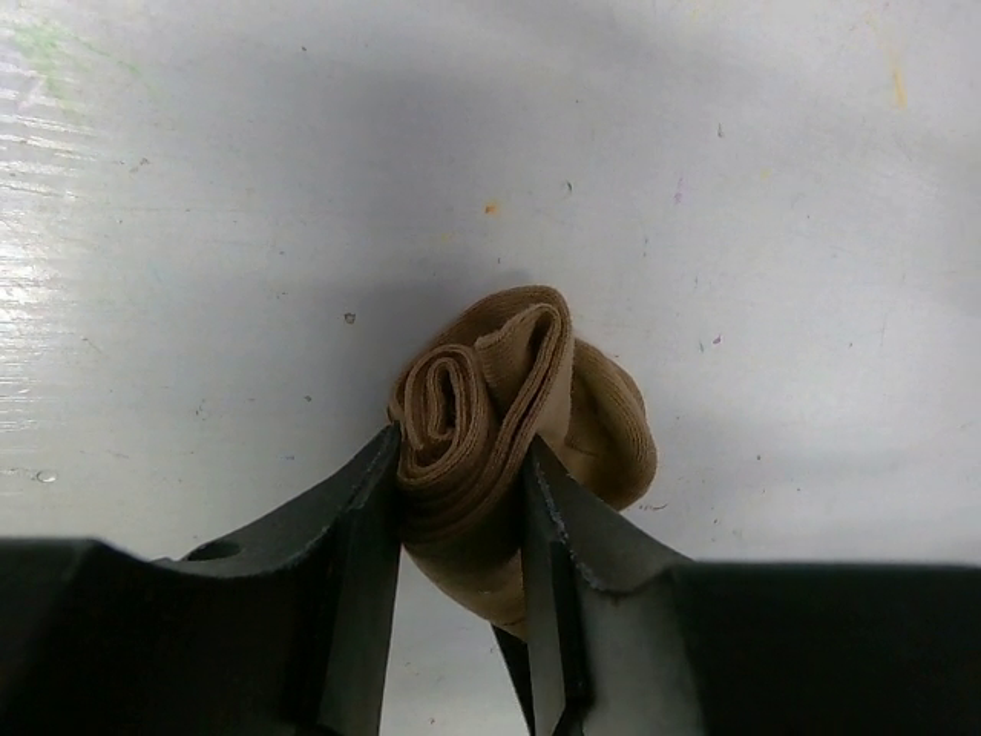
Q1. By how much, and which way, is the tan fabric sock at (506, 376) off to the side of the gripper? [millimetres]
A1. right: 10 millimetres

